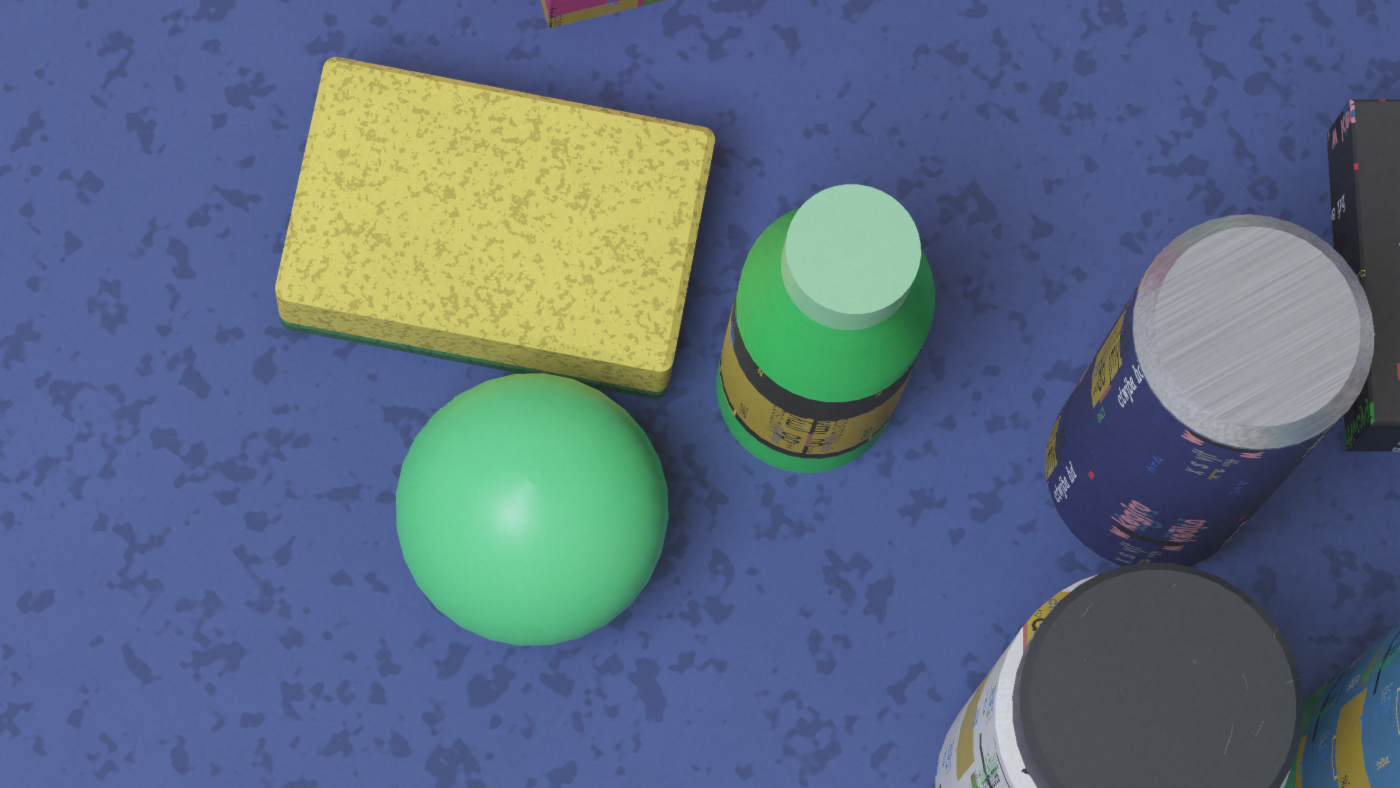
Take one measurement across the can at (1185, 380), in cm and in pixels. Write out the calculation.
Real span ≈ 5.1 cm
Edge pixels: (1111, 329), (1301, 460)
Span in pixels = √((1301 - 1111)² + (460 - 329)²) = 231 px
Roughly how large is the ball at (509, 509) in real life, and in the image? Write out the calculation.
Real span ≈ 6.4 cm
Edge pixels: (396, 509), (667, 509)
Span in pixels = 667 - 396 = 271 px
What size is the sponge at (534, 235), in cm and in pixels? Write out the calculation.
Real span ≈ 9.8 cm
Edge pixels: (296, 190), (690, 265)
Span in pixels = √((690 - 296)² + (265 - 190)²) = 401 px
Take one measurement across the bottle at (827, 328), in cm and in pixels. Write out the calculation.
Real span ≈ 4.4 cm
Edge pixels: (736, 295), (916, 360)
Span in pixels = √((916 - 736)² + (360 - 295)²) = 191 px
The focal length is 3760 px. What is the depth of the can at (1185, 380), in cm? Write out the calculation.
Distance from the camera = focal length × real span / span in pixels = 3760 × 5.1 / 231 = 83.0 cm
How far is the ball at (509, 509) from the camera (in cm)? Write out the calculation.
Distance from the camera = focal length × real span / span in pixels = 3760 × 6.4 / 271 = 88.8 cm
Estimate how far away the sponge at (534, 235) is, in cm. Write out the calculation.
Distance from the camera = focal length × real span / span in pixels = 3760 × 9.8 / 401 = 91.9 cm
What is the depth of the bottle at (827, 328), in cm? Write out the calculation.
Distance from the camera = focal length × real span / span in pixels = 3760 × 4.4 / 191 = 86.6 cm
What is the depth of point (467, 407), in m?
0.88
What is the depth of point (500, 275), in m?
0.91
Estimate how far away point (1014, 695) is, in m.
0.80
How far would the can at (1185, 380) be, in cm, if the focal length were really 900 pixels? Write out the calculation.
Distance from the camera = focal length × real span / span in pixels = 900 × 5.1 / 231 = 19.9 cm
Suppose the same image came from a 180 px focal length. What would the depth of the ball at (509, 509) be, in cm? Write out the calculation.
Distance from the camera = focal length × real span / span in pixels = 180 × 6.4 / 271 = 4.3 cm
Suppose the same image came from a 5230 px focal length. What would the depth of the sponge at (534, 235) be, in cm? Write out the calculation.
Distance from the camera = focal length × real span / span in pixels = 5230 × 9.8 / 401 = 127.8 cm
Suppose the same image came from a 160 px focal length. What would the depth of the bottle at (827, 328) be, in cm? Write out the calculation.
Distance from the camera = focal length × real span / span in pixels = 160 × 4.4 / 191 = 3.7 cm
